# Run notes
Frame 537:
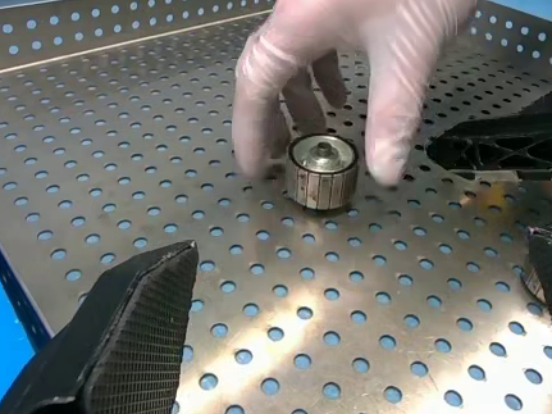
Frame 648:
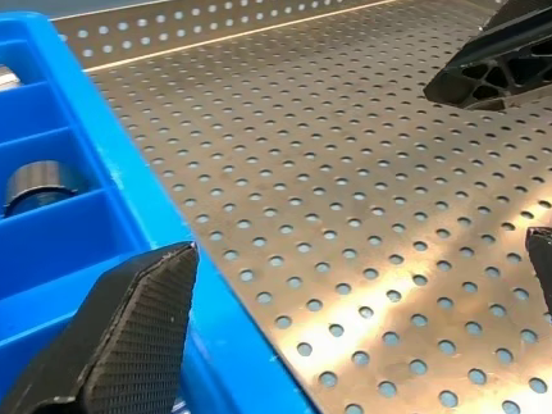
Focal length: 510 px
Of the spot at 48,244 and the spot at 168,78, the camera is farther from the spot at 168,78.
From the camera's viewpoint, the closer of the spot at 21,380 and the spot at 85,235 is the spot at 21,380.
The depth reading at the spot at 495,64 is seventeen centimetres.
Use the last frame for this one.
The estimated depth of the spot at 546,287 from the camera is ten centimetres.
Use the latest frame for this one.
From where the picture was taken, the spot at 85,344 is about seven centimetres away.
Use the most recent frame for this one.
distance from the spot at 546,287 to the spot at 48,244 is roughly seventeen centimetres
